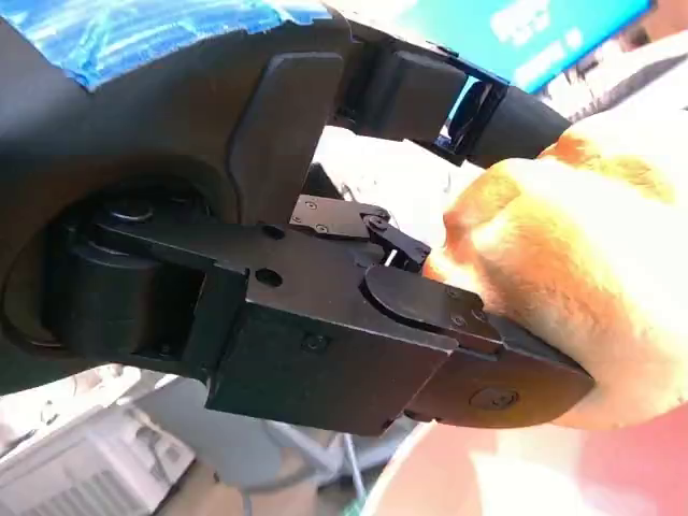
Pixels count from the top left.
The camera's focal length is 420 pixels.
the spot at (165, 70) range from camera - 2.1 inches
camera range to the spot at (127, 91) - 2.1 inches
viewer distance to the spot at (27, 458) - 79.1 inches
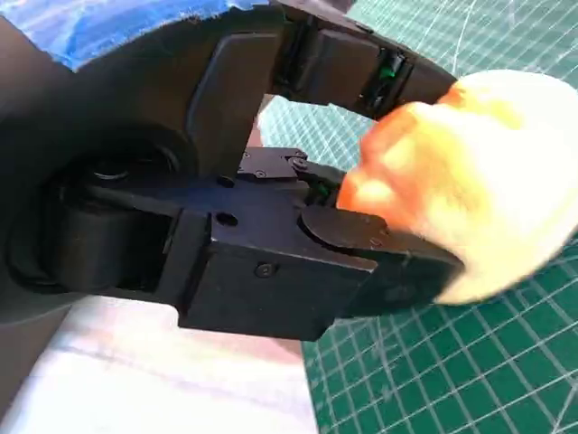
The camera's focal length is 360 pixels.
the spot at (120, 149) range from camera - 2.4 inches
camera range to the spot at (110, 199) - 2.2 inches
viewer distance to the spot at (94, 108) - 2.1 inches
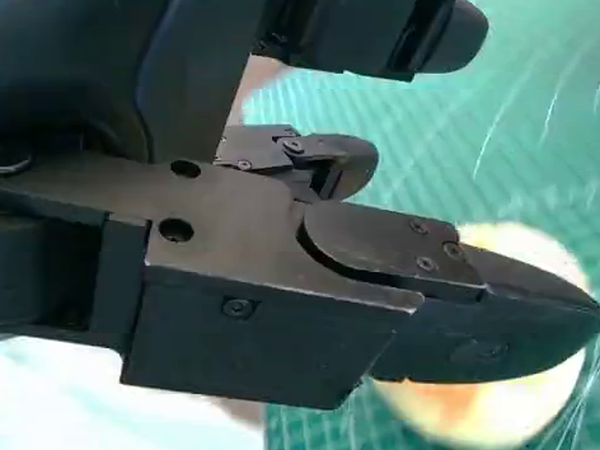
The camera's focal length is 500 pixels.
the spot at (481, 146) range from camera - 10.4 inches
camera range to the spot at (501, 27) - 12.7 inches
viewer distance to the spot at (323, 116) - 14.4 inches
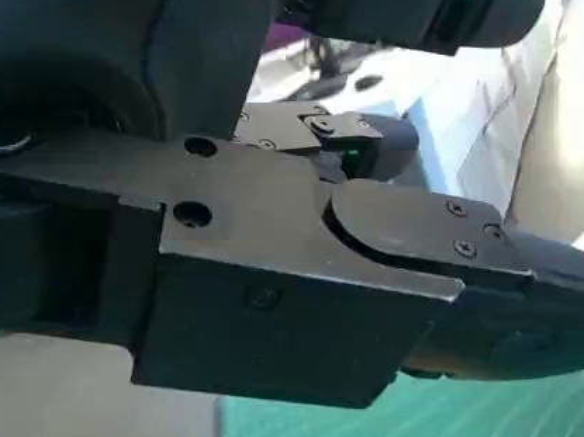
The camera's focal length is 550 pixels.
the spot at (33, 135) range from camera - 2.4 inches
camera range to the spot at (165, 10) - 2.5 inches
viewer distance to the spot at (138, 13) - 2.4 inches
